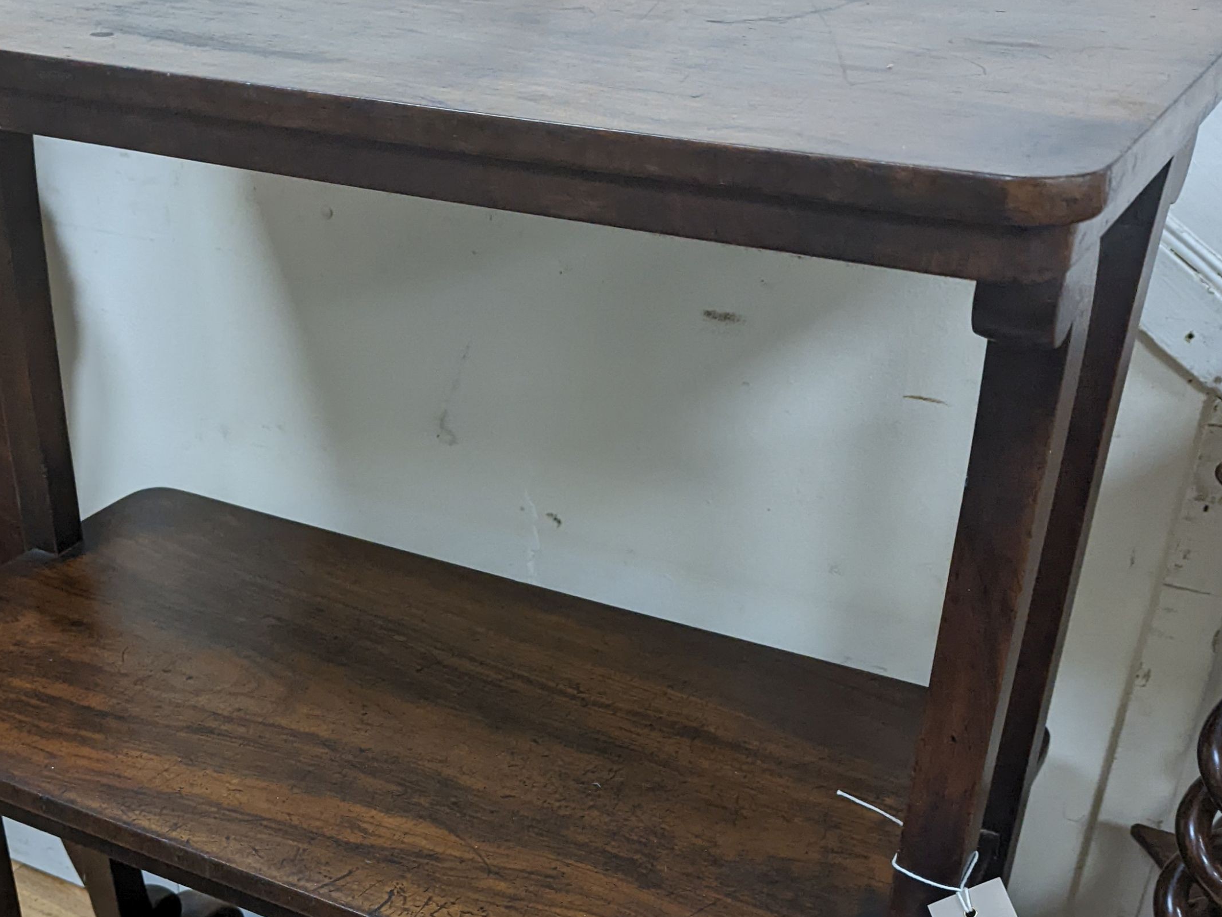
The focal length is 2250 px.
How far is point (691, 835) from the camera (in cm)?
110.0
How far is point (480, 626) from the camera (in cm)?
127.7
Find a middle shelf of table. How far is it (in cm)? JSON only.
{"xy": [442, 776], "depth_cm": 114.0}
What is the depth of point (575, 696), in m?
1.210
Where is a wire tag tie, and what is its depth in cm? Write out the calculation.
Position in the image: (921, 875)
Opposite edges: (835, 788), (976, 910)
Size in the image = √((976 − 835)² + (910 − 788)²) = 186 px
True size ≈ 8.3 cm
Depth = focal length × true size / size in the image = 2250 × 8.3 / 186 = 100.4 cm
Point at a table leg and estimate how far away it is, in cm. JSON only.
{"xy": [1043, 649], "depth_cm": 108.2}
